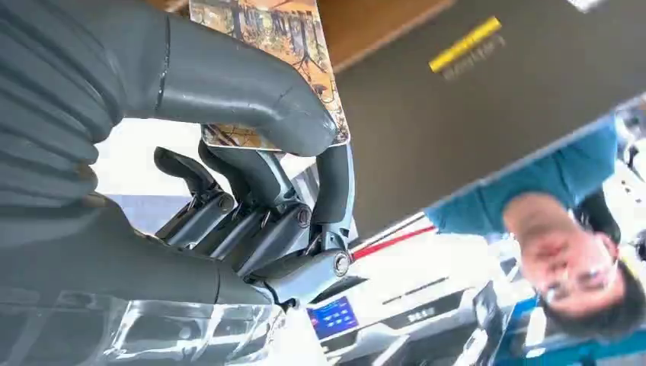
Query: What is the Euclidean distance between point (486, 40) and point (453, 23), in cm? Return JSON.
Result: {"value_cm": 4.0}
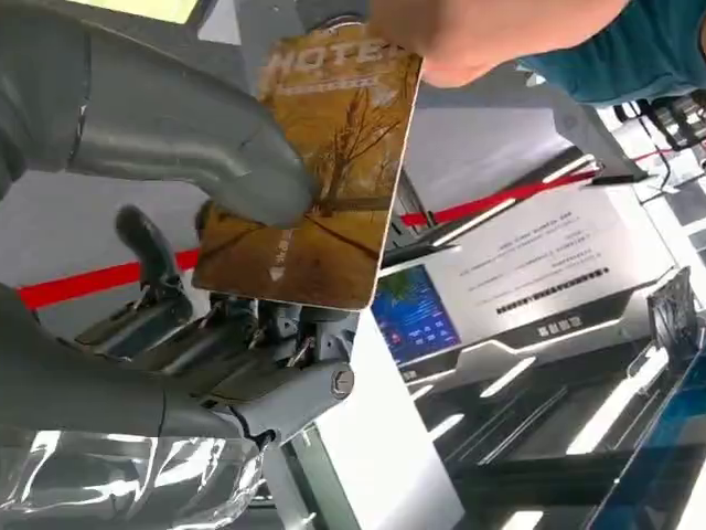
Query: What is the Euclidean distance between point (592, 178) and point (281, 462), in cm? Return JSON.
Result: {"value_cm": 293.0}
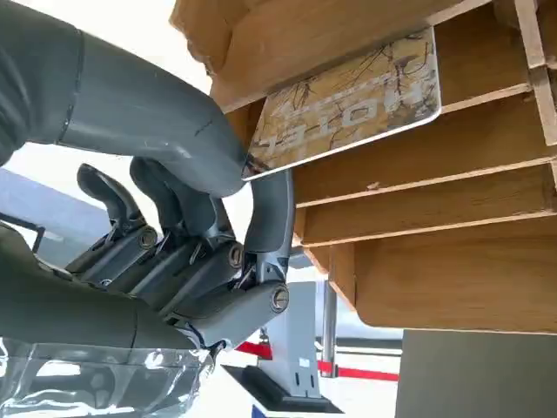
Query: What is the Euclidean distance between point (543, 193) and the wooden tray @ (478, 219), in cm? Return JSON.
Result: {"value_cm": 2.1}
